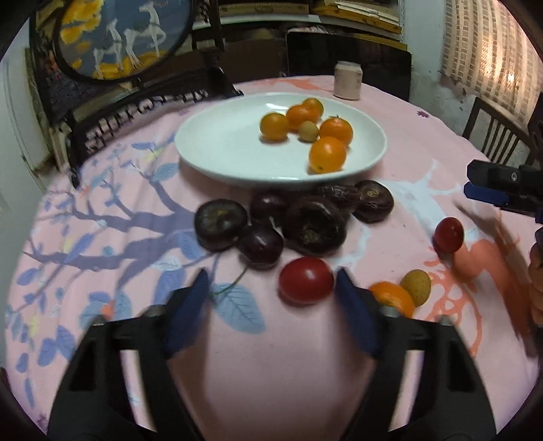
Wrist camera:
estimated depth of the red cherry tomato at <306, 280>: 11 centimetres.
foreground pick, pixel <364, 241> vs the orange fruit at <392, 298>: The orange fruit at <392, 298>.
pixel <350, 339> depth estimate: 10 centimetres.
distance from camera to pixel <231, 224>: 15 centimetres.
pixel <182, 81>/pixel <357, 143> farther from lens: Pixel <182, 81>.
